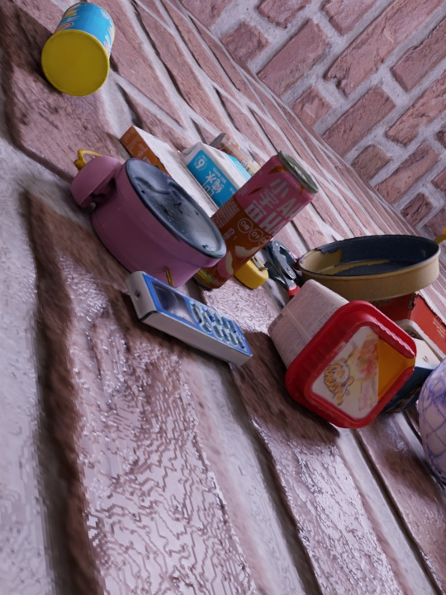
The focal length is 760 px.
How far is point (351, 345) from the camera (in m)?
0.71
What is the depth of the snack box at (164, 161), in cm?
88.8
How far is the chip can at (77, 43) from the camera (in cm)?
91.1
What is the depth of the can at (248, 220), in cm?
74.8
